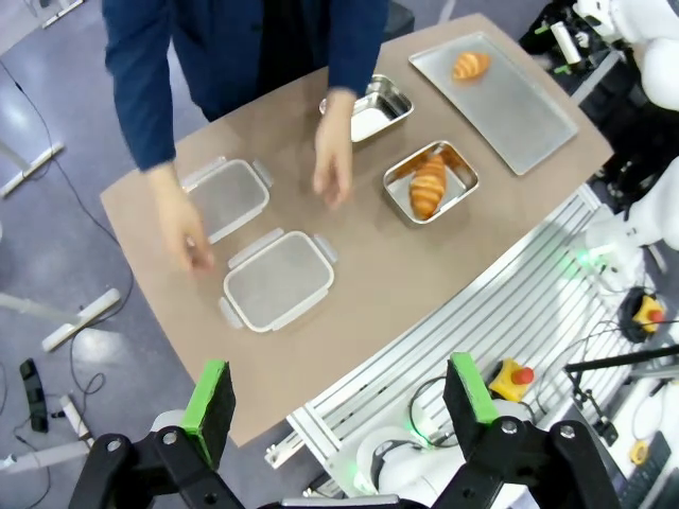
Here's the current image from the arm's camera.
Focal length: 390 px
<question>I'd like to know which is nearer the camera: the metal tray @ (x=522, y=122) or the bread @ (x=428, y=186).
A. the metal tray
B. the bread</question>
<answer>B.</answer>
